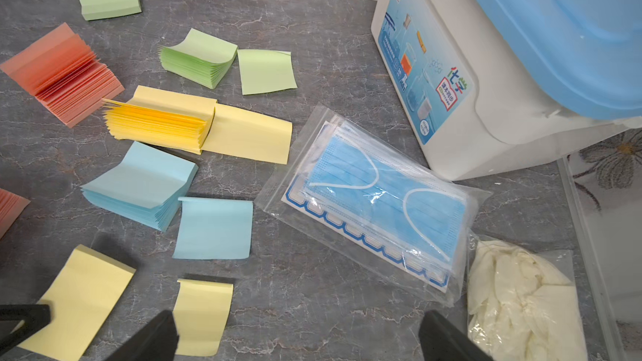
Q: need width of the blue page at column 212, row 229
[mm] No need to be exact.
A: That'd be about 78 mm.
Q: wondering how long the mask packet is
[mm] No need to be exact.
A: Roughly 225 mm at its longest.
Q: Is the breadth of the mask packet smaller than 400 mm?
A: Yes.
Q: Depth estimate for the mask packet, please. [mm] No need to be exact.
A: About 293 mm from the camera.
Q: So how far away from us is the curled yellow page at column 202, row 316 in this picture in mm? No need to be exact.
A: 242 mm from the camera.
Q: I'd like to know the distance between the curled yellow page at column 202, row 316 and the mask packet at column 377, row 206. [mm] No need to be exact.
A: I'd say 215 mm.
